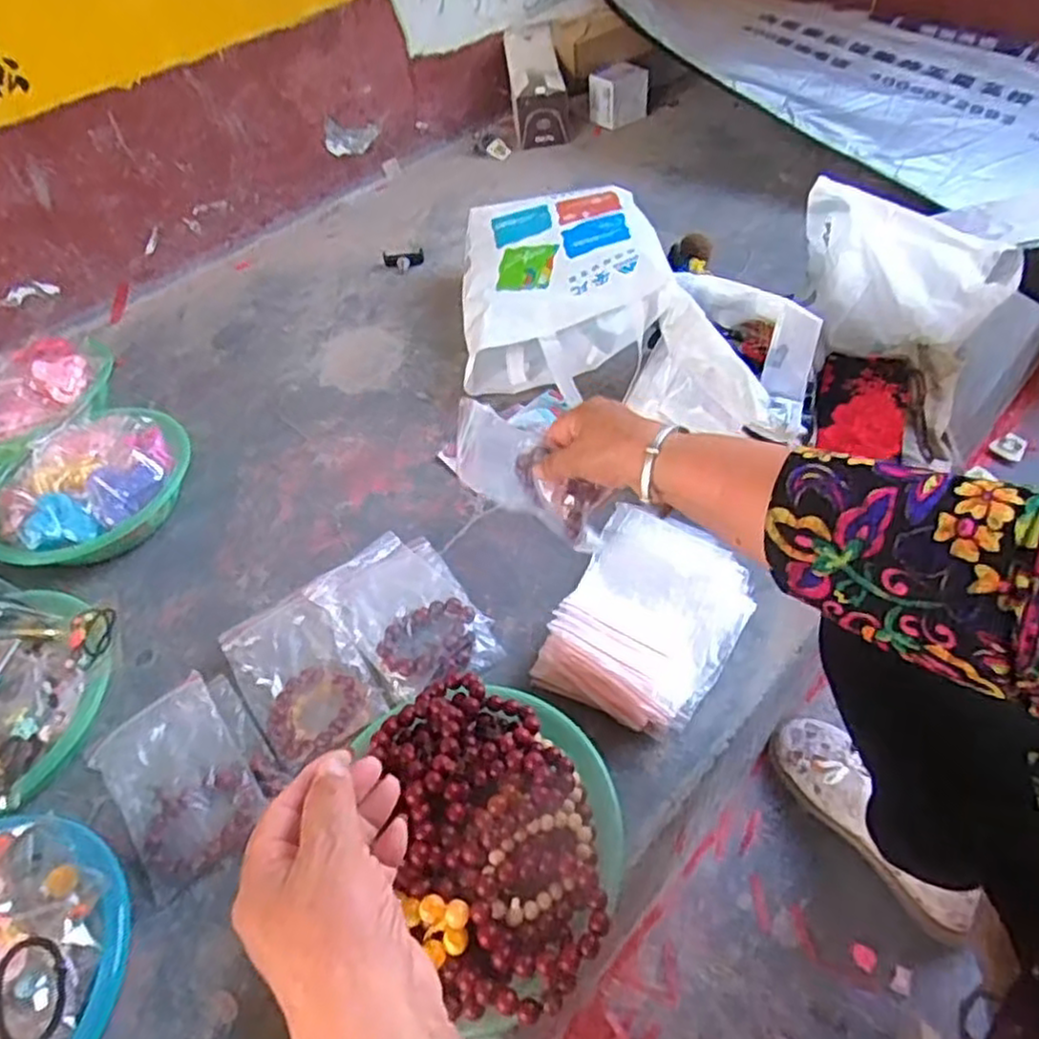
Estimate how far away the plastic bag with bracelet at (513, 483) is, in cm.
58.9
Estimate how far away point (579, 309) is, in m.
0.973
